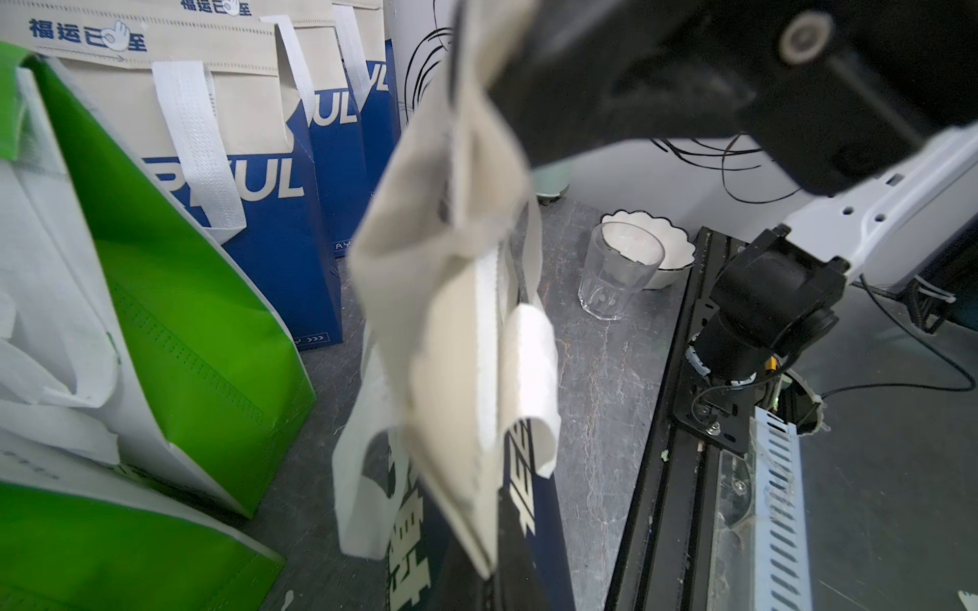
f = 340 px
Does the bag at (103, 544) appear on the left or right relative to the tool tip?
left
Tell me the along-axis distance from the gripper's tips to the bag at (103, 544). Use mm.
18
